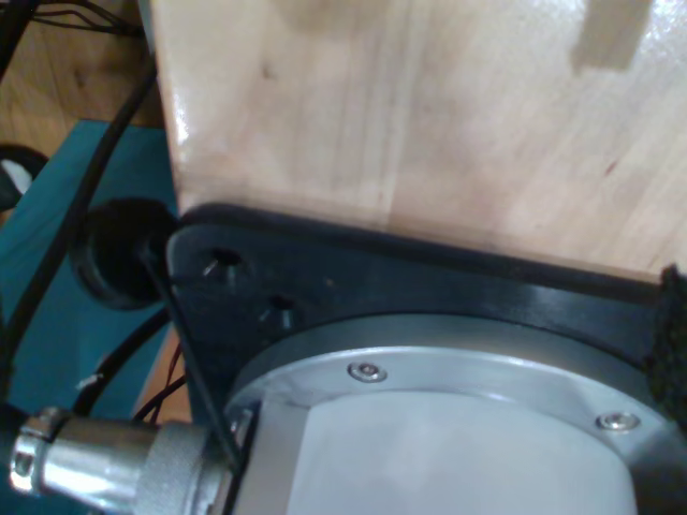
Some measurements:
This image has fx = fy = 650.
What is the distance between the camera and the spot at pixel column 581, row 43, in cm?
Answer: 8.8
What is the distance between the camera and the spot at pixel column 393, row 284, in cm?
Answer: 12.4
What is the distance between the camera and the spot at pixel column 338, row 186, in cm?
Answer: 11.4
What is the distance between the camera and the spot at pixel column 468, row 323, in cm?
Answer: 13.0
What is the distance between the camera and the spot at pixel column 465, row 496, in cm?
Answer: 12.2
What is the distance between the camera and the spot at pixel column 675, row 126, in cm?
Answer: 9.5
